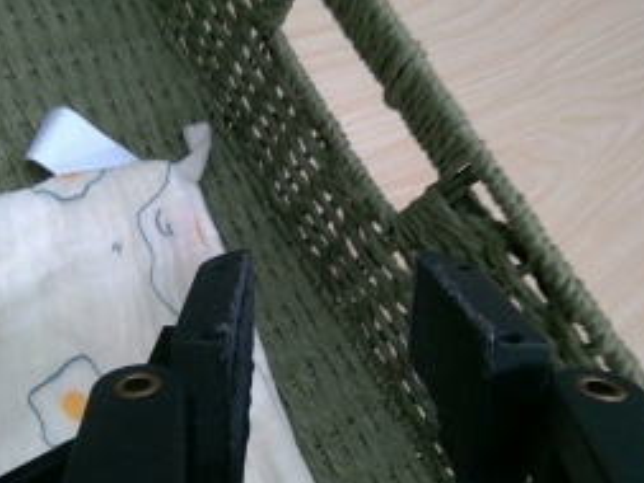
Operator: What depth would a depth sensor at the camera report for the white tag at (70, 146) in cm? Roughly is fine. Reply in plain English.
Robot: That's 22 centimetres.
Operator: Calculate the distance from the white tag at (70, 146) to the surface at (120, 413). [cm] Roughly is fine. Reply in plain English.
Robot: 18 centimetres
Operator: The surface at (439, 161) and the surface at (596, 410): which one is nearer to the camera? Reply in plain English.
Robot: The closer one is the surface at (596, 410).
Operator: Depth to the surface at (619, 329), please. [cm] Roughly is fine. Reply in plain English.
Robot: It's about 32 centimetres away.
